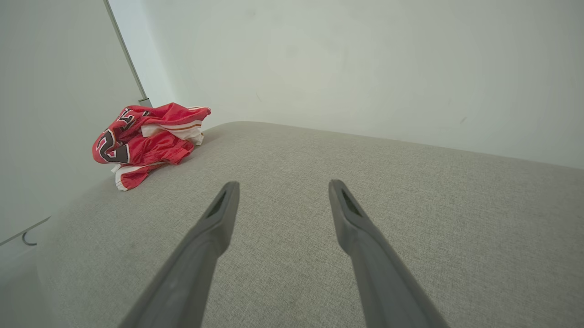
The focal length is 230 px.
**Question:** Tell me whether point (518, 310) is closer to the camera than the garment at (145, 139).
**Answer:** yes

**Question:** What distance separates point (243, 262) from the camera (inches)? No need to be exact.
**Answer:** 9 inches

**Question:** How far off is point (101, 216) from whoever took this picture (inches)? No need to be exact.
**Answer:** 13 inches

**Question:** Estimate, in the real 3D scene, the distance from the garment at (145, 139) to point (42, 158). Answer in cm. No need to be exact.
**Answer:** 72 centimeters

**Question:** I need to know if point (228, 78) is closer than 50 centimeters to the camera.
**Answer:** no

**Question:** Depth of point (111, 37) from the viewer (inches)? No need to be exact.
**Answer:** 32 inches

